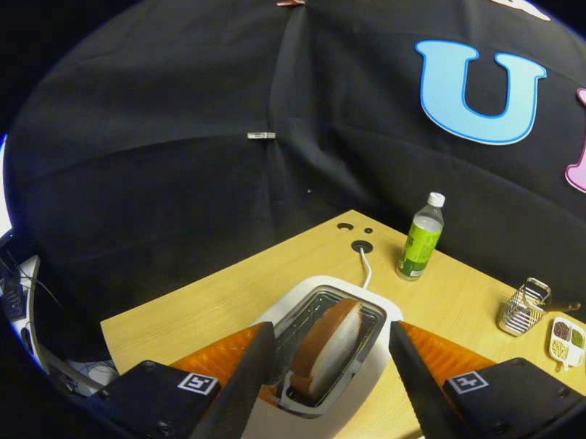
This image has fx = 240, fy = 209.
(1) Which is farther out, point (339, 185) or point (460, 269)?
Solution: point (339, 185)
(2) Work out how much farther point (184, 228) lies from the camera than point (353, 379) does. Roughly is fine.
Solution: about 24in
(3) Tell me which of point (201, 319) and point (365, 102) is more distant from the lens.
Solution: point (365, 102)
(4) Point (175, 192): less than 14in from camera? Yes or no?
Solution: no
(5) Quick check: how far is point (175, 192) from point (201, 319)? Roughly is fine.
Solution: about 18in
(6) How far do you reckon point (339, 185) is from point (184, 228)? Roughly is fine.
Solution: about 21in
